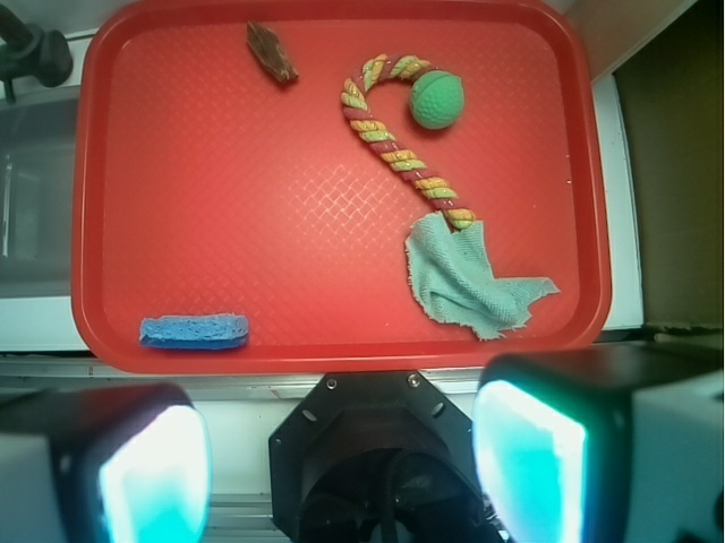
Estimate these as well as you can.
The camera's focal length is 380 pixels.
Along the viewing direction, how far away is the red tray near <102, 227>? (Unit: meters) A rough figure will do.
Maybe 0.29 m.

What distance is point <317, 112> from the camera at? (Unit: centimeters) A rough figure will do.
About 30 cm.

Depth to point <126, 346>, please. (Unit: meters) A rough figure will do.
Depth: 0.28 m.

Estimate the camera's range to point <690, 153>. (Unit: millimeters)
About 249 mm from the camera.

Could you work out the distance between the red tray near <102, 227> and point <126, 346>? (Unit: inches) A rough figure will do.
Around 4 in, point to point.

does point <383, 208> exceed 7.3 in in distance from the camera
Yes.

